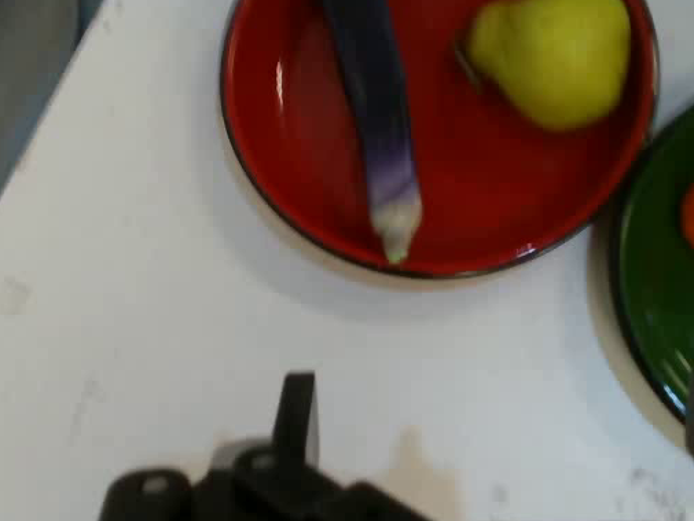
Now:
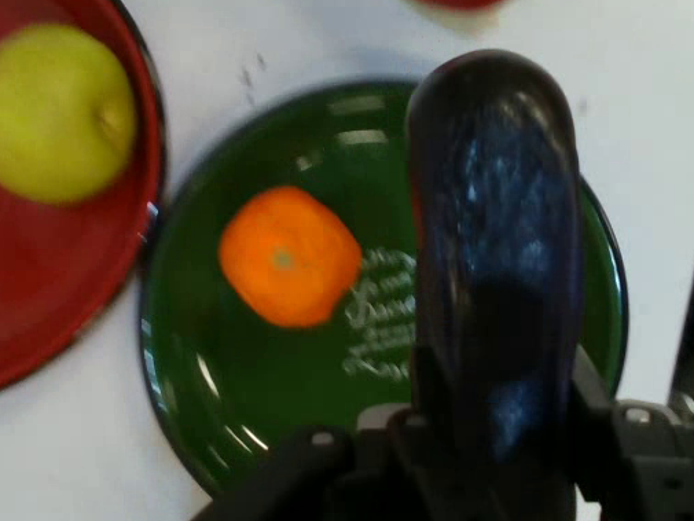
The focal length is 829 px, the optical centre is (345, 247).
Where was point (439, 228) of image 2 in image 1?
out of view
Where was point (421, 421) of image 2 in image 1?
out of view
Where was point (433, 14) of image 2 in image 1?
out of view
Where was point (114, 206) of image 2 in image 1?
[586, 145]
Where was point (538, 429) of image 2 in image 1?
out of view
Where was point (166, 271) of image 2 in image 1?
[643, 198]
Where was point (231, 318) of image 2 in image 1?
[680, 255]
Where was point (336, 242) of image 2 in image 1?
out of view
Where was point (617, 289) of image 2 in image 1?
out of view
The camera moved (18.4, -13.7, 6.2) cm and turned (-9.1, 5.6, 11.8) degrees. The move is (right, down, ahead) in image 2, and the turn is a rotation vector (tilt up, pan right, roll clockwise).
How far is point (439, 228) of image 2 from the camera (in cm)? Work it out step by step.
Match in image 1: out of view, so can't triangulate
Depth by eye ≈ 15.0 cm
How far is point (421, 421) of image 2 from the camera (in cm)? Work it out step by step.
Match in image 1: out of view, so can't triangulate
Depth by eye ≈ 13.8 cm
